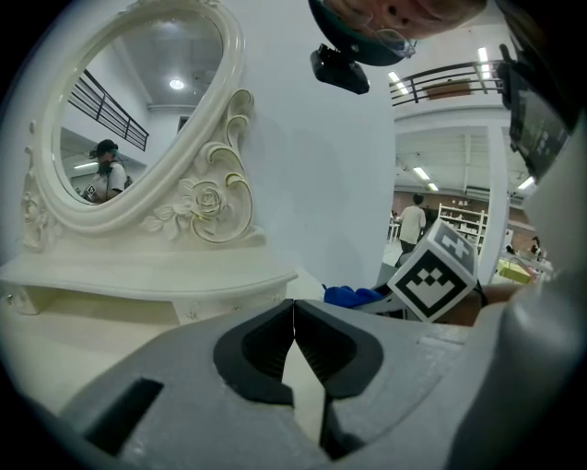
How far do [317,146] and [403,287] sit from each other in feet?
1.253

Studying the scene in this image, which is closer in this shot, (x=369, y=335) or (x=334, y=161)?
(x=369, y=335)

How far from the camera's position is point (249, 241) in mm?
282

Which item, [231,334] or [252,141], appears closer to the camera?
[231,334]

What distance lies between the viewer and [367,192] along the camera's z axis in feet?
1.619

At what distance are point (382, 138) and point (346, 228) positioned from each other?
46.9cm

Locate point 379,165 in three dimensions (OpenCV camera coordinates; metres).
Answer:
(0.369, -0.299, 0.506)

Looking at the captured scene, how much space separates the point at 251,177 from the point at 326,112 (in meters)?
0.311

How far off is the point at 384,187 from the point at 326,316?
681mm

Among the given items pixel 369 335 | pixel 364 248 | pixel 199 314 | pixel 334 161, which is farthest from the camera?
pixel 364 248

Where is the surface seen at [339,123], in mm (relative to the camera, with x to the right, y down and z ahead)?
(148, -355, 361)

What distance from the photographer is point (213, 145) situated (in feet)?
0.649

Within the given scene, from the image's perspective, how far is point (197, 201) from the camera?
0.667 ft

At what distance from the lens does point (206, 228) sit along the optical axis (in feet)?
0.763

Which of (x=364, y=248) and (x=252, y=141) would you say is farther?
(x=364, y=248)

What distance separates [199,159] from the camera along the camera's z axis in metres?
0.196

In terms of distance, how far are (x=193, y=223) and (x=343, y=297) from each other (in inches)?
11.62

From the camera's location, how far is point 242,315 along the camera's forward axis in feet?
0.243

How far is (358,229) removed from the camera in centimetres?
51.0

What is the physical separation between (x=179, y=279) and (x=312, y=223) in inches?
13.19

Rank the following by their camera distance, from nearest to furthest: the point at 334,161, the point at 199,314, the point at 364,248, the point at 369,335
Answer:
the point at 369,335 → the point at 199,314 → the point at 334,161 → the point at 364,248

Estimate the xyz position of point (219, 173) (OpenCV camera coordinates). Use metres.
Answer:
(-0.135, -0.112, 0.224)

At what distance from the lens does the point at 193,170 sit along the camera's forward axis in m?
0.200
